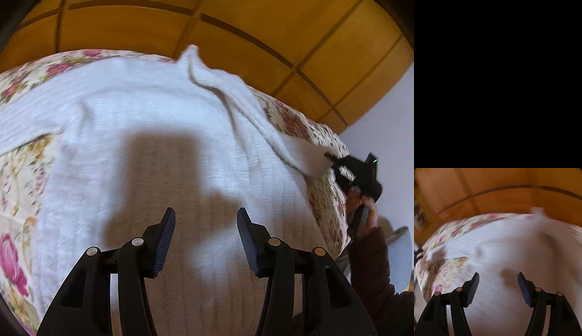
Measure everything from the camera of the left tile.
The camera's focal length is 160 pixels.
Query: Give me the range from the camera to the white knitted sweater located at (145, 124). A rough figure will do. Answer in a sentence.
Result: From the viewpoint of this photo, the white knitted sweater located at (145, 124) is 0.17 metres away.
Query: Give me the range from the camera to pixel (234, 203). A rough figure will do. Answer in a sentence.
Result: From the viewpoint of this photo, pixel (234, 203) is 0.18 metres away.
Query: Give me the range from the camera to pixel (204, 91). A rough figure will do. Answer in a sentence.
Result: From the viewpoint of this photo, pixel (204, 91) is 0.23 metres away.
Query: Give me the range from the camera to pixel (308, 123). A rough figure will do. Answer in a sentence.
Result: From the viewpoint of this photo, pixel (308, 123) is 0.54 metres away.
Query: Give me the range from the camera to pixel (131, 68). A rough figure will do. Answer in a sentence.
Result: From the viewpoint of this photo, pixel (131, 68) is 0.19 metres away.
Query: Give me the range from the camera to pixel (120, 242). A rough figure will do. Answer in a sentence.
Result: From the viewpoint of this photo, pixel (120, 242) is 0.11 metres away.
